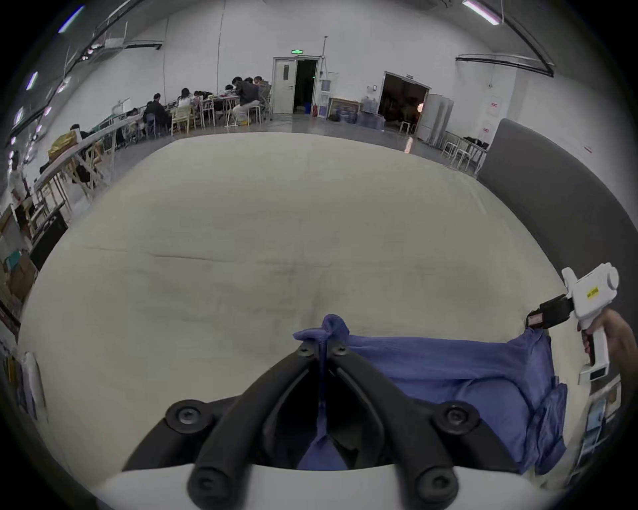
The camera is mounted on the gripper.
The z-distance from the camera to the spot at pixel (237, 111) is 2.968 meters.
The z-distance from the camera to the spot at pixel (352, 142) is 0.860 meters.
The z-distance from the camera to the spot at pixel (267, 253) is 0.279 meters.
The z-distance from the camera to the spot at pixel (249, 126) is 3.368 meters.
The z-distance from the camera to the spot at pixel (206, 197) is 0.371 meters.
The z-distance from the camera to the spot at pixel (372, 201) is 0.426 meters.
